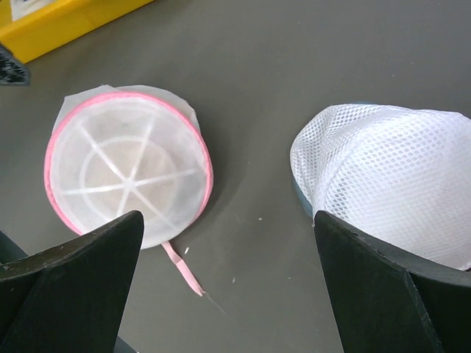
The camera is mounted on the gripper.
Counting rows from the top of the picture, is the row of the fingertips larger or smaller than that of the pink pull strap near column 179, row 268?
smaller

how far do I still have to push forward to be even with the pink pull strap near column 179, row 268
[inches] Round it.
2 in

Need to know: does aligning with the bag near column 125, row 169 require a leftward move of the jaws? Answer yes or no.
yes

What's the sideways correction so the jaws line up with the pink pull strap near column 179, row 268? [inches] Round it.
left: 2 in

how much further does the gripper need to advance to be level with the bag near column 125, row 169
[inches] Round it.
4 in

